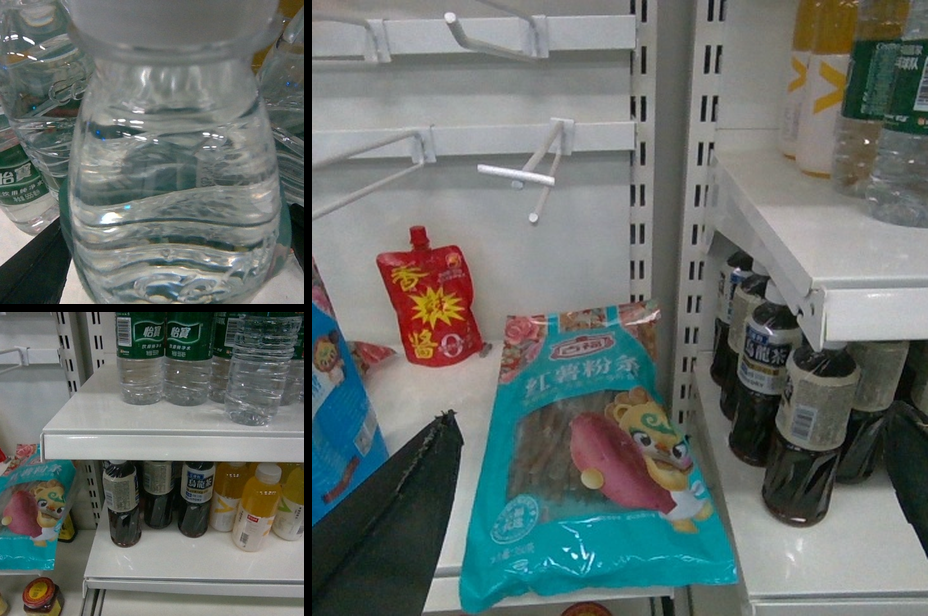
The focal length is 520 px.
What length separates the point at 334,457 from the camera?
40.7cm

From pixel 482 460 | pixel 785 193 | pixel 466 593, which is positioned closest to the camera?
pixel 466 593

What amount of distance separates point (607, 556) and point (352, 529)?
338 millimetres

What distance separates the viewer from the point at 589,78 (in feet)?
1.819

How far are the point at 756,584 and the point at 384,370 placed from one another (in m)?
0.485

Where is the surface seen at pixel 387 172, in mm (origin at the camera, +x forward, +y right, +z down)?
(583, -263, -153)

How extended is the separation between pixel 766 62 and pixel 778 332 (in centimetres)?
29.9

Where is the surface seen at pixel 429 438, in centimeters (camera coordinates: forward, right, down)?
(8.8, -3.3, 2.2)

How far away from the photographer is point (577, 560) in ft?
1.210

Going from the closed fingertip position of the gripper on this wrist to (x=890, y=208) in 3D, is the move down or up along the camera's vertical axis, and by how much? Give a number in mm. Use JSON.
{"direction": "up", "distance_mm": 96}

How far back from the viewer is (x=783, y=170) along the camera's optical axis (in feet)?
1.683

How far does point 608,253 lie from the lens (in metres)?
0.659

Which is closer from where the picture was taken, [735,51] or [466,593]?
[466,593]

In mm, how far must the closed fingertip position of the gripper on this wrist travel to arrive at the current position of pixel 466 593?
341

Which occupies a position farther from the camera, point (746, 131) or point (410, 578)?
point (746, 131)

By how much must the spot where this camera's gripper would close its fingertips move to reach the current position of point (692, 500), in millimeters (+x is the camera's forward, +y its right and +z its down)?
(316, 50, 132)

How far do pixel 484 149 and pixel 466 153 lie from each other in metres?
0.020

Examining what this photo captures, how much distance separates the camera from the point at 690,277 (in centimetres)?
68.2

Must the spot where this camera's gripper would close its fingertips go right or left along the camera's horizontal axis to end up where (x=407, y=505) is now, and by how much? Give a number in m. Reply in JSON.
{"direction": "left", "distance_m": 0.041}

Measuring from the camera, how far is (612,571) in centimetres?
36.5

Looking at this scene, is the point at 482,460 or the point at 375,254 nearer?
the point at 482,460

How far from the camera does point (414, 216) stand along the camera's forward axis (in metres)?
0.611

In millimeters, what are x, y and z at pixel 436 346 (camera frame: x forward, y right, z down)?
(633, -225, 47)

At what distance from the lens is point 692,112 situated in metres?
0.581

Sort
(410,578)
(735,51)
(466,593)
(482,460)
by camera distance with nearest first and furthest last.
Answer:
(410,578) → (466,593) → (482,460) → (735,51)

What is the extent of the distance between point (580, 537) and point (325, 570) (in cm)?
34.7

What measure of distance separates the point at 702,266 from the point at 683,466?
0.300 meters
